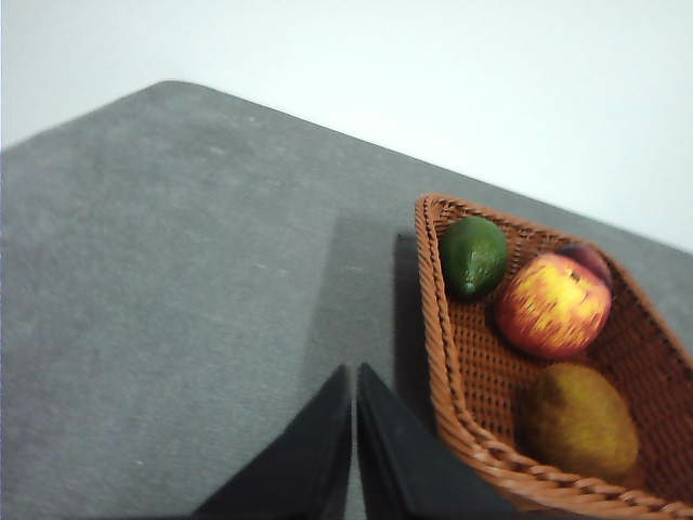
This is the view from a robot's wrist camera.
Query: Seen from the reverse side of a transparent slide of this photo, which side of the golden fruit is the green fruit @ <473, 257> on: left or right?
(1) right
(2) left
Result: 1
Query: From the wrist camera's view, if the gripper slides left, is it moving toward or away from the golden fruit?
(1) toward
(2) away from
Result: 2
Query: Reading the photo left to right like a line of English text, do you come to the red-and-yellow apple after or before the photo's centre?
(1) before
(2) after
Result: 2
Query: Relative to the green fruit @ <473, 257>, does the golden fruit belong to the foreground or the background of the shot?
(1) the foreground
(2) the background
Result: 1
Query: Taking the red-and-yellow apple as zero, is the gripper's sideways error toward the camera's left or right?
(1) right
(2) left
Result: 2
